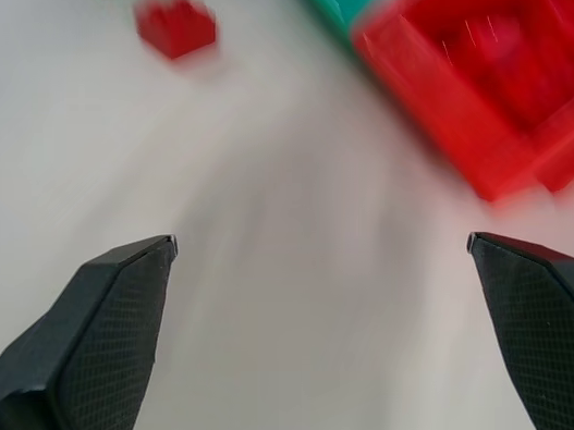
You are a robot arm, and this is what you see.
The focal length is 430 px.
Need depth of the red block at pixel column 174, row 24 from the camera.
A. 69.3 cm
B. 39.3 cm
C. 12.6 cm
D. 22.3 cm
D
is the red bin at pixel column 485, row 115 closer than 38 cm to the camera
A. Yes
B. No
A
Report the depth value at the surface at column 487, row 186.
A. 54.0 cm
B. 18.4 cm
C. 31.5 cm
B
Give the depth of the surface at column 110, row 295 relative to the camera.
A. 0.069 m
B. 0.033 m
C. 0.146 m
A
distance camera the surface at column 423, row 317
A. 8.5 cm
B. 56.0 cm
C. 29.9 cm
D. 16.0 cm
D
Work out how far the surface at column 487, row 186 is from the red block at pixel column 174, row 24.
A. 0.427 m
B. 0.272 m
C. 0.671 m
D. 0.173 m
D
